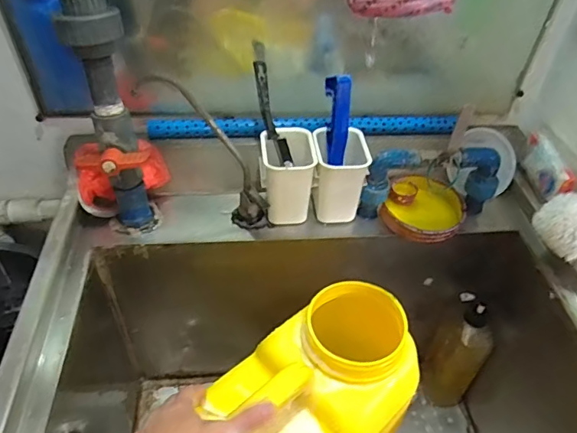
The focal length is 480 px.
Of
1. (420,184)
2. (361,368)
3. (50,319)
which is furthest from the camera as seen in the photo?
(420,184)

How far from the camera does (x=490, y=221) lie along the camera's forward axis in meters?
0.765

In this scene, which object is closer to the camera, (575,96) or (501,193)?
(575,96)

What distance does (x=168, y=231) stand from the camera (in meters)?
0.707

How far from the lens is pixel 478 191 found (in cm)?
71.0

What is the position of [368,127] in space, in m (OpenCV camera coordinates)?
(0.124, -0.138, 0.749)

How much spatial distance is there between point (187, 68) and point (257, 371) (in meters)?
0.426

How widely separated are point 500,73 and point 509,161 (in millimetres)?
161

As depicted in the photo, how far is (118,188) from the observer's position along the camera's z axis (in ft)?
2.150

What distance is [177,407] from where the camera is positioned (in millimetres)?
455

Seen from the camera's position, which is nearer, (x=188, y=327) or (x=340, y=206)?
(x=340, y=206)

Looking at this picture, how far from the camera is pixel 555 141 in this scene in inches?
28.69

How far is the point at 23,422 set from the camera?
482 mm

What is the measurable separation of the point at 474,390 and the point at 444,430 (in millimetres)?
94

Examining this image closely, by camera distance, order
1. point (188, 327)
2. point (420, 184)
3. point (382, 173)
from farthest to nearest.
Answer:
point (188, 327), point (420, 184), point (382, 173)

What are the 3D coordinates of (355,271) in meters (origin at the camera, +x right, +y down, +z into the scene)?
(0.135, 0.110, 0.976)

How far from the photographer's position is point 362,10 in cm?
30.7

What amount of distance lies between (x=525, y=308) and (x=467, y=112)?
366mm

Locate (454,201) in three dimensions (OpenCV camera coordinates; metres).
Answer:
(0.253, -0.023, 0.738)

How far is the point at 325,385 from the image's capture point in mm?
524

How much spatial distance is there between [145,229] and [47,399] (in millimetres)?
257

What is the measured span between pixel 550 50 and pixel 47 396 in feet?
2.668

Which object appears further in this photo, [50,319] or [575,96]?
[575,96]
